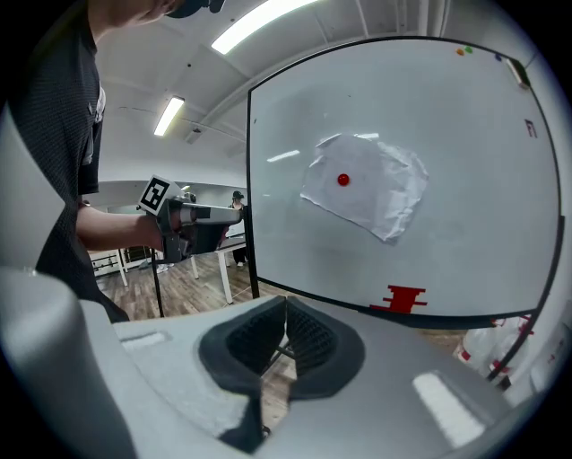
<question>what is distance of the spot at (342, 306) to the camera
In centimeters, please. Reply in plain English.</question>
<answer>Roughly 38.2 cm from the viewpoint.</answer>
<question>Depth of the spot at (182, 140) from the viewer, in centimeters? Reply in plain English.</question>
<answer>Approximately 321.8 cm.</answer>
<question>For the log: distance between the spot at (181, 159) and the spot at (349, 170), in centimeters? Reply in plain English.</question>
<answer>Close to 500.3 cm.</answer>
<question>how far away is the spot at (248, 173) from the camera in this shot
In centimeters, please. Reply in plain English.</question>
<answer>I'd say 53.5 cm.</answer>
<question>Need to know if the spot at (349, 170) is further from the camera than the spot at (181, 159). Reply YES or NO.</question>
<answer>NO</answer>
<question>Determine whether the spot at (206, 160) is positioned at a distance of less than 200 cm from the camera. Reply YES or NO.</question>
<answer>NO</answer>
